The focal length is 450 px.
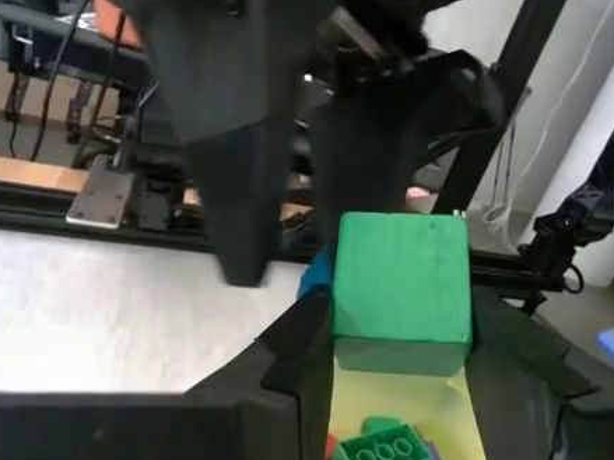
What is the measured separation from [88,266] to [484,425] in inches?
17.63

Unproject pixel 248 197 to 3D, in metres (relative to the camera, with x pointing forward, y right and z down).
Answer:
(0.102, -0.013, -0.007)

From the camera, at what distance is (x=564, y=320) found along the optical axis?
2.309m

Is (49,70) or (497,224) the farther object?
(497,224)

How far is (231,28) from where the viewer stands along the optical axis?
0.342ft

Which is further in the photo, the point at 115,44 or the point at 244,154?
the point at 115,44

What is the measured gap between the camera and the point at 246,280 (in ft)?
0.344

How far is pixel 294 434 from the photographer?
0.213 ft

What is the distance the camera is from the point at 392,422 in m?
0.359

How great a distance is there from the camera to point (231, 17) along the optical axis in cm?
10.4

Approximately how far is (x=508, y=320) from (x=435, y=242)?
25 millimetres

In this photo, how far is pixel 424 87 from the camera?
144mm

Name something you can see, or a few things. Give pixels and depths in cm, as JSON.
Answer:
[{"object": "green cube", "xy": [402, 295], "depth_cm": 9.6}]

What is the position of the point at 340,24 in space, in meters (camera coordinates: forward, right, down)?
(0.139, 0.011, -0.063)

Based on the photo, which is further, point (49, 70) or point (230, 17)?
point (49, 70)

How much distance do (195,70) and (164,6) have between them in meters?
0.018

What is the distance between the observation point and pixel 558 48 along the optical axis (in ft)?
7.688

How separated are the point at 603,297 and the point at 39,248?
10.374 feet
